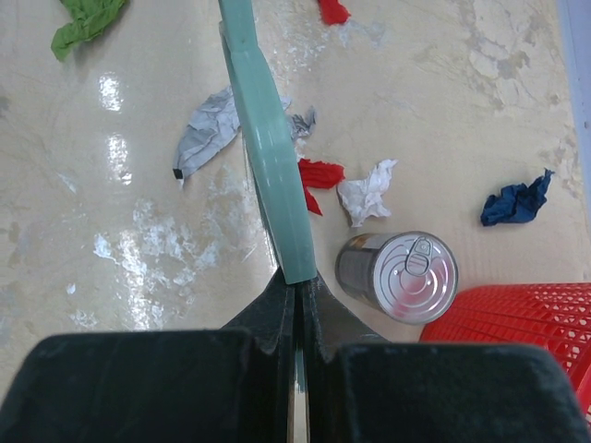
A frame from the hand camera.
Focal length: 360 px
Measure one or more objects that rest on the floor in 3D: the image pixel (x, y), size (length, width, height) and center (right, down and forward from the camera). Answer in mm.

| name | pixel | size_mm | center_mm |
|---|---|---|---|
| white crumpled paper | [362, 199] | [76, 54, 33] | [85, -30, 382] |
| dark blue crumpled paper | [521, 203] | [88, 47, 37] | [246, -18, 405] |

